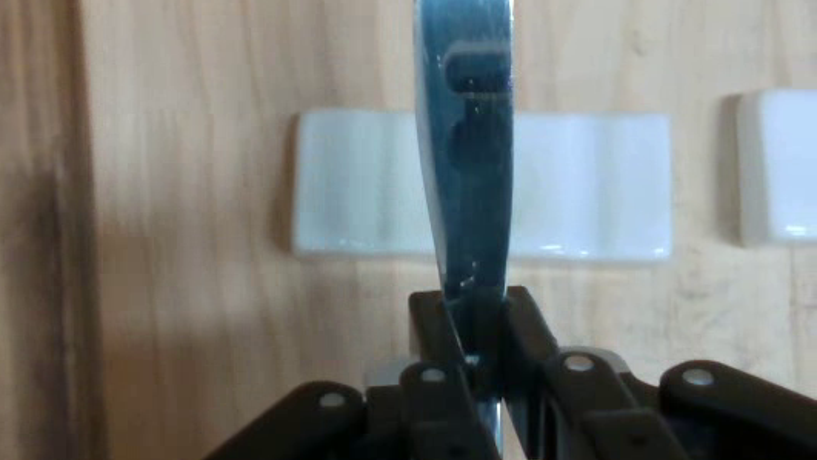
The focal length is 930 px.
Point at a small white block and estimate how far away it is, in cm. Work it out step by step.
Pixel: (777, 120)
Opposite edges: (776, 90), (776, 242)
Span in the image = 242 − 90 = 152 px
Physical span ≈ 4.2 cm
Depth = focal length × physical span ÷ span in the image = 930 × 4.2 ÷ 152 = 25.7 cm
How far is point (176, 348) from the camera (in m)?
0.282
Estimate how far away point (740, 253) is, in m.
0.268
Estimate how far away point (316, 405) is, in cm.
14.2
